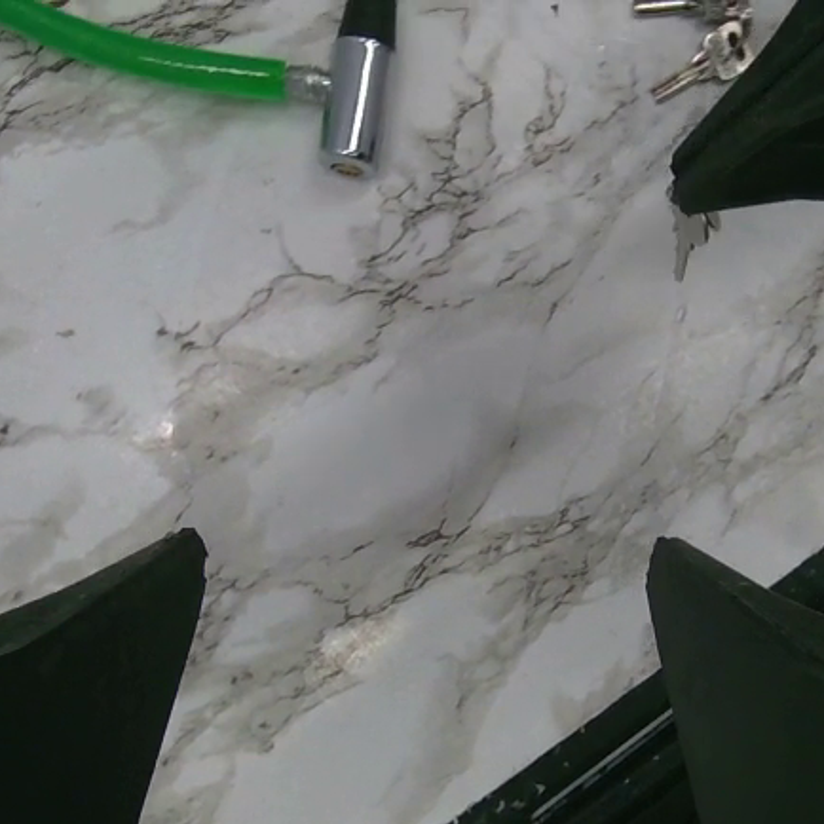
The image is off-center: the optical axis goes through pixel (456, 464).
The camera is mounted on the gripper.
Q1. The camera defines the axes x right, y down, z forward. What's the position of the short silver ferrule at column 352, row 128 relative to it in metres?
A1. (-0.035, -0.112, 0.245)

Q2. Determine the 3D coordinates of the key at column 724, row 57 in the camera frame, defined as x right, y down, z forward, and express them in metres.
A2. (0.100, -0.152, 0.276)

